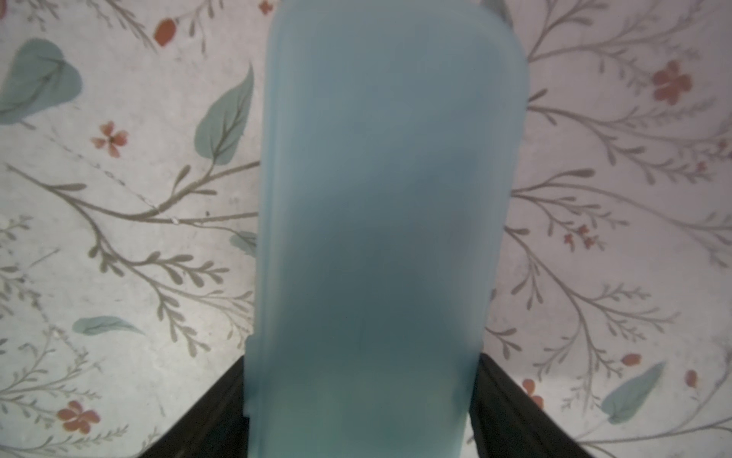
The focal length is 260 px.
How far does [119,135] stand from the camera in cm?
8.5

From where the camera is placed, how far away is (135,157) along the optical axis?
86 mm

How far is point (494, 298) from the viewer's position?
102 mm

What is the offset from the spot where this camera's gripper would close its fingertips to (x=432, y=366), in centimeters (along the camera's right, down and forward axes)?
(2.7, 0.2, 0.6)

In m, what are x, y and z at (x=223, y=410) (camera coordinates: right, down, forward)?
(-0.040, 0.050, 0.074)

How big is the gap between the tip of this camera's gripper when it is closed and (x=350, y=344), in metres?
0.010

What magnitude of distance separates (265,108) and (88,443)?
13.9cm

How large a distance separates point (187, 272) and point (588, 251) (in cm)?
15.3

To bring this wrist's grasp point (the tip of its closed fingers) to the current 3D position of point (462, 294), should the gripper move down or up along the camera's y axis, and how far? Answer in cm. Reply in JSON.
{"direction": "up", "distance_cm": 2.5}

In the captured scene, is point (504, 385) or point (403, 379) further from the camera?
point (403, 379)

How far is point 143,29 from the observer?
0.267 feet

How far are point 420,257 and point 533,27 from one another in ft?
0.274

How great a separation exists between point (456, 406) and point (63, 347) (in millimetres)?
153

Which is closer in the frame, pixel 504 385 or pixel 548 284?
pixel 504 385

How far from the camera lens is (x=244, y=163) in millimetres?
87

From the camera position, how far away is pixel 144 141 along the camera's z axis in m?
0.086

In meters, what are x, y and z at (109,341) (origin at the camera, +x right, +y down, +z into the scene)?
(-0.095, 0.041, 0.096)

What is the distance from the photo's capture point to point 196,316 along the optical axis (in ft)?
0.312

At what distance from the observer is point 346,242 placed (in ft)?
0.299

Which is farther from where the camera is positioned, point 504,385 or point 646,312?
point 646,312

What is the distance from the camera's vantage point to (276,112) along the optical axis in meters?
0.085

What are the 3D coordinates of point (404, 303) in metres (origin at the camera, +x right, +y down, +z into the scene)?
(0.016, 0.028, 0.097)

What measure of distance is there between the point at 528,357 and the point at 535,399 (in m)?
0.020

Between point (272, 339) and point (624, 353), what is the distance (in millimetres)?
147

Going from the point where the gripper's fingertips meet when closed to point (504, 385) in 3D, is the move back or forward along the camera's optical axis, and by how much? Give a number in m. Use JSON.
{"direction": "back", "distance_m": 0.017}
